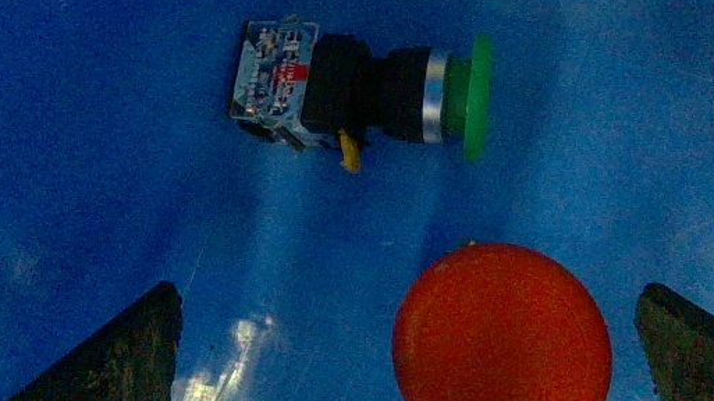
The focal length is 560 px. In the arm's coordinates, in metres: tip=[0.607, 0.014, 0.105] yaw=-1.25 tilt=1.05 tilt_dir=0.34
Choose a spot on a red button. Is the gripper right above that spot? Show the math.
Red button: pixel (503, 354)
Spot straight below the gripper: (407, 276)
Error right in the image ~ 0.015 m
Error up in the image ~ -0.015 m
Image right, in the arm's axes = (cos(yaw), sin(yaw)) = (cos(-1.25), sin(-1.25)) = (0.315, -0.949)
Image up, in the arm's axes = (-sin(yaw), cos(yaw)) = (0.949, 0.315)
Move = error right * image right + error up * image up = 0.015 * (0.315, -0.949) + (-0.015) * (0.949, 0.315) = (-0.010, -0.019) m
New position = tip + move = (0.607, 0.014) + (-0.010, -0.019) = (0.597, -0.005) m
Distance to move = sqrt((-0.010)**2 + (-0.019)**2) = 0.021 m
Lined up (within 0.02 m)? 0.021 >= 0.02, so no
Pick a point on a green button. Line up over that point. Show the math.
Green button: pixel (365, 93)
Spot straight below the gripper: (407, 276)
Error right in the image ~ -0.006 m
Error up in the image ~ 0.073 m
Image right, in the arm's axes = (cos(yaw), sin(yaw)) = (cos(-1.25), sin(-1.25)) = (0.315, -0.949)
Image up, in the arm's axes = (-sin(yaw), cos(yaw)) = (0.949, 0.315)
Move = error right * image right + error up * image up = -0.006 * (0.315, -0.949) + 0.073 * (0.949, 0.315) = (0.067, 0.029) m
New position = tip + move = (0.607, 0.014) + (0.067, 0.029) = (0.674, 0.043) m
Distance to move = sqrt(0.067**2 + 0.029**2) = 0.073 m
Lined up before moving (within 0.02 m)? 0.073 >= 0.02, so no
